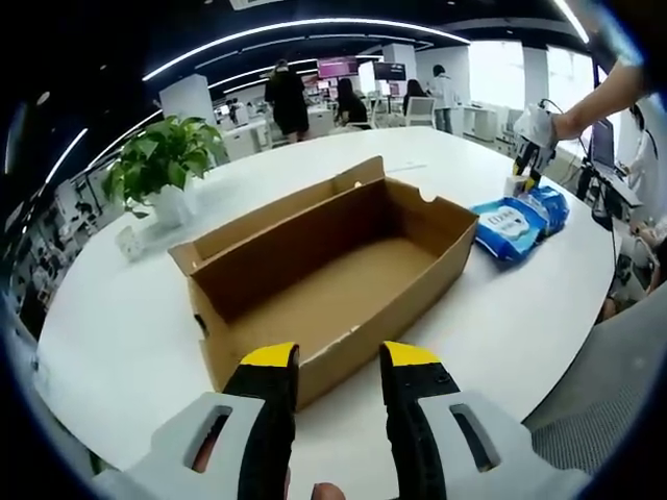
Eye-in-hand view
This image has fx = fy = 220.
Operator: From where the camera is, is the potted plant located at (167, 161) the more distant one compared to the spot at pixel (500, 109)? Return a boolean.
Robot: false
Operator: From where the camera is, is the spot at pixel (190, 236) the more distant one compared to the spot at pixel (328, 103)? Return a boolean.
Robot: false
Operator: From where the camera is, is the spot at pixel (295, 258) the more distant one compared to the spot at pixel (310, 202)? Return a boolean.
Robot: false
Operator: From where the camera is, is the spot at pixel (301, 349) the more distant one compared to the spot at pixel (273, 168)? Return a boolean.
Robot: false
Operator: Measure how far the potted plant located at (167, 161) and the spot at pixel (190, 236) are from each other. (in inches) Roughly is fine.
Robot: approx. 7 in
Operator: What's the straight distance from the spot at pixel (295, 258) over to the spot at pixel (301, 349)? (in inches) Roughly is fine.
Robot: approx. 4 in
